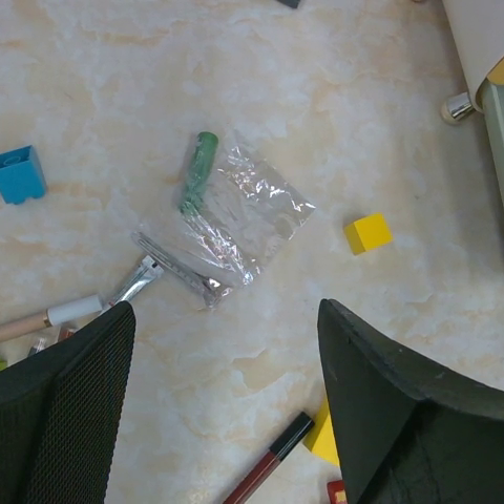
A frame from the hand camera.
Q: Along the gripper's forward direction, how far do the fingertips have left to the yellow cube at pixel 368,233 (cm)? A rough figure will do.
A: 16 centimeters
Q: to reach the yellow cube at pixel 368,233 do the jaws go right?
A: yes
